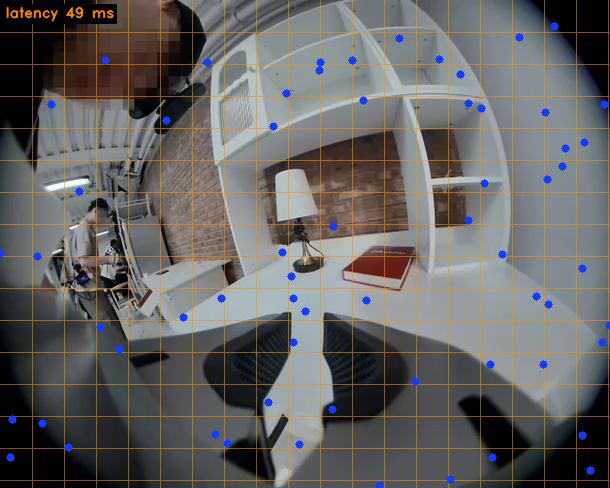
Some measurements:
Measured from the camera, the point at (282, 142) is 48.6 centimetres away.
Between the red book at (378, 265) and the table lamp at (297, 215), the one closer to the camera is the red book.
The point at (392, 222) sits 61.4 centimetres from the camera.
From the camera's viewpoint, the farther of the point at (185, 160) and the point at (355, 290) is the point at (185, 160).
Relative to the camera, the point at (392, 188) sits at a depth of 57.6 centimetres.
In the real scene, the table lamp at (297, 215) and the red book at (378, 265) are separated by 30.4 centimetres, point to point.
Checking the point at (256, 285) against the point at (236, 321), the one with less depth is the point at (236, 321).
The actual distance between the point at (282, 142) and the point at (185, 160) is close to 138.4 centimetres.
